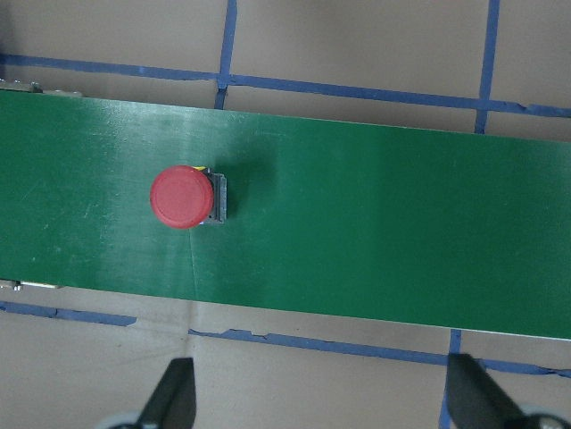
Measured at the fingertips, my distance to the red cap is 5.8 inches.
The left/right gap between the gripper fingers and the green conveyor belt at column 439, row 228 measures 4.1 inches to the right.
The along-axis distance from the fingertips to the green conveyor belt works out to 6.5 inches.
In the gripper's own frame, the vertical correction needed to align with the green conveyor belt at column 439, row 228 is 1.2 inches up.
